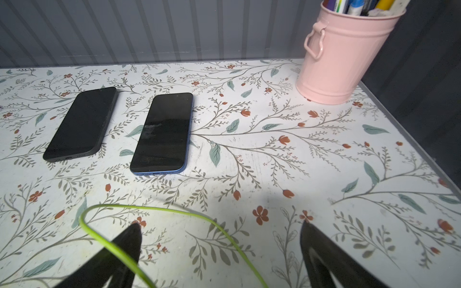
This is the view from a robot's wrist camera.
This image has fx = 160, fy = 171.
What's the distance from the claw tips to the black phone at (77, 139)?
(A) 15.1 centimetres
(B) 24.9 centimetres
B
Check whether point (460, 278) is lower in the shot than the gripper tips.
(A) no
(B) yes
B
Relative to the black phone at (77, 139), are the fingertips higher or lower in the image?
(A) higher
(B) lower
B
